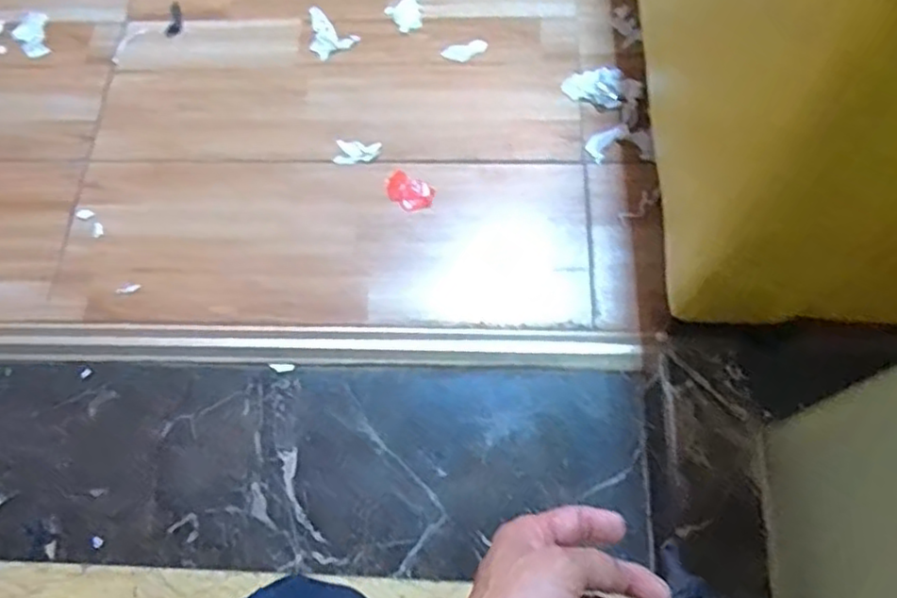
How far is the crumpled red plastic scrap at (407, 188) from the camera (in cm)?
78.3
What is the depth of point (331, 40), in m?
0.873
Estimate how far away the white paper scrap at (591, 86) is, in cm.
81.8
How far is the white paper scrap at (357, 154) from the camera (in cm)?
80.1
